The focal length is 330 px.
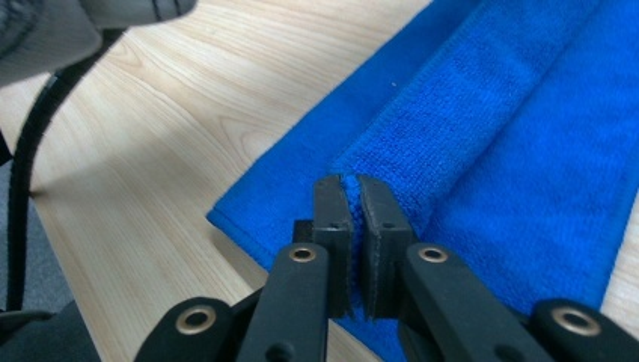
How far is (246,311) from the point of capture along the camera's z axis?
6.3cm

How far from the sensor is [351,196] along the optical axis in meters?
0.095

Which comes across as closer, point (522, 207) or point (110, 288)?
point (522, 207)

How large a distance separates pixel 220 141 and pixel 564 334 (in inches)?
7.98

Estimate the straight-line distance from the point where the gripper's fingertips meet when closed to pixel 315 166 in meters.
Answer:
0.064

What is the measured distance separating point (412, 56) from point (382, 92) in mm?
37

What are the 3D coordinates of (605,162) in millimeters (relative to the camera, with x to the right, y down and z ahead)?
(117, -8, 133)

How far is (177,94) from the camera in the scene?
0.265 metres

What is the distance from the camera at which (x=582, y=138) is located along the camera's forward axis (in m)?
0.147

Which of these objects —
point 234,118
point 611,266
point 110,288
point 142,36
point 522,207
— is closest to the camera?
point 611,266

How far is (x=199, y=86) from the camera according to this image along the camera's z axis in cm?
26.4

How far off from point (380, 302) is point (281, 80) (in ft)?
0.654

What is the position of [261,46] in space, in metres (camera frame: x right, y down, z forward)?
(-0.049, -0.115, 0.279)

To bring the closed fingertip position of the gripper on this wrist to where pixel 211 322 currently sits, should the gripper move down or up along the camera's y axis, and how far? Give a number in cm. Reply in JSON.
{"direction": "down", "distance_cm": 1.7}

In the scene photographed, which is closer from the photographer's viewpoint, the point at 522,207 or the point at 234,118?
the point at 522,207

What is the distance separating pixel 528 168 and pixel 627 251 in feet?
0.146

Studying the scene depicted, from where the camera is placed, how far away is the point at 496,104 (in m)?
0.148

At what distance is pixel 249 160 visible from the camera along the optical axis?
20.0cm

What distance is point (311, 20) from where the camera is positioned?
0.936 ft

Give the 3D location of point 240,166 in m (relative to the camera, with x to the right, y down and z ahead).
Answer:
(-0.048, -0.008, 0.199)

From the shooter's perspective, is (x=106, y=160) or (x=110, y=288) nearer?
(x=110, y=288)

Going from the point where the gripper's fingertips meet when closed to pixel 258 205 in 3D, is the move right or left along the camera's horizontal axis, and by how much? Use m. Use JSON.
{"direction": "left", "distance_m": 0.039}

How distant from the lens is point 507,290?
10.2 centimetres

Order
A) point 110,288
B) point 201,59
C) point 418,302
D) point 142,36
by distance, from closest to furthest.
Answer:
point 418,302 < point 110,288 < point 201,59 < point 142,36

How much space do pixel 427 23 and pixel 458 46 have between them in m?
0.075

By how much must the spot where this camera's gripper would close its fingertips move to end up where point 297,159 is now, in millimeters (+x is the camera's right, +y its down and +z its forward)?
(-20, -18, 66)

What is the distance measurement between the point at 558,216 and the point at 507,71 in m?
0.078
